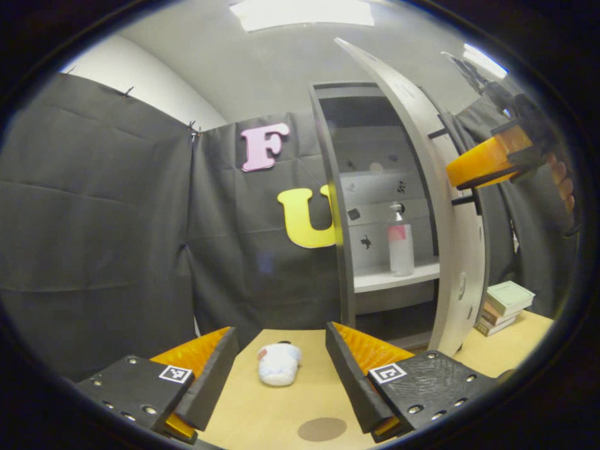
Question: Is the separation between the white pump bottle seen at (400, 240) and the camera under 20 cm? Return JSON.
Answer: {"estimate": false}

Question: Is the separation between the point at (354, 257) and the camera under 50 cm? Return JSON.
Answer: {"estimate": false}

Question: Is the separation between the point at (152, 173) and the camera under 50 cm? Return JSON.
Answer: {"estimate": false}

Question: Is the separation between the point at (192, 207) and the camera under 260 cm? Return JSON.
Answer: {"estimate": true}

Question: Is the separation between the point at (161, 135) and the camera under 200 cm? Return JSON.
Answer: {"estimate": true}

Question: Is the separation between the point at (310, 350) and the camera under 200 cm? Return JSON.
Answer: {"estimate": true}

